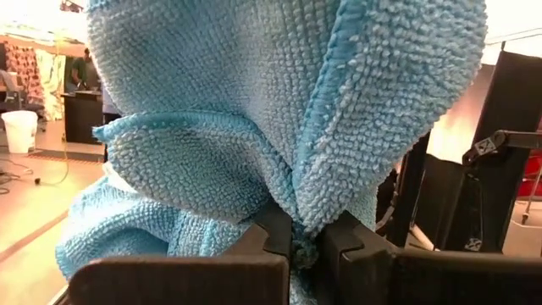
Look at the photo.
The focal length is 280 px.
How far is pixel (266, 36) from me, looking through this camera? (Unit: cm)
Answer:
8.1cm
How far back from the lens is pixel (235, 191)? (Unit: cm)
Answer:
10.1cm
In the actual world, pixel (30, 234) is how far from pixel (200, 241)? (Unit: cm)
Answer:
309.8cm
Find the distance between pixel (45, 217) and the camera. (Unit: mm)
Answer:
2625mm
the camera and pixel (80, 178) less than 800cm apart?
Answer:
Yes
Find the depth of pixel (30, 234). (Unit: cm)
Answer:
233.8cm
